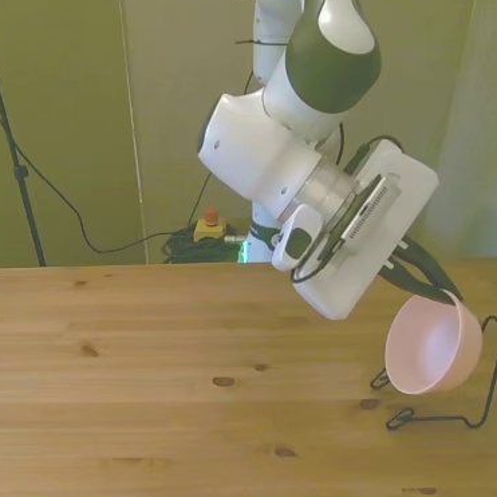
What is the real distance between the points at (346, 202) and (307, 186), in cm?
4.9
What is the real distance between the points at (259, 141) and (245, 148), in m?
0.016
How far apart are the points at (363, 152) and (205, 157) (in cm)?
17.8
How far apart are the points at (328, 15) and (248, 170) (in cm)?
16.8
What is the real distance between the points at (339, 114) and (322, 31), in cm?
8.6
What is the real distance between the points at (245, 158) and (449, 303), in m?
0.277
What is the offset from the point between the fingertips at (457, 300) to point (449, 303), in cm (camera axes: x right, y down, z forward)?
-1.4, 0.3, -1.1
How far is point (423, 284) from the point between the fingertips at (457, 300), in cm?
4.8
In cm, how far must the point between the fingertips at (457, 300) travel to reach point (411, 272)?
6.5
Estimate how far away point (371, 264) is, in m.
0.583
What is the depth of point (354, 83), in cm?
52.5
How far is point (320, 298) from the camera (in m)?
0.579
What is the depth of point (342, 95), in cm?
52.9
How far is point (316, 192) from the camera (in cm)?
55.7
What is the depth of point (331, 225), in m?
0.578
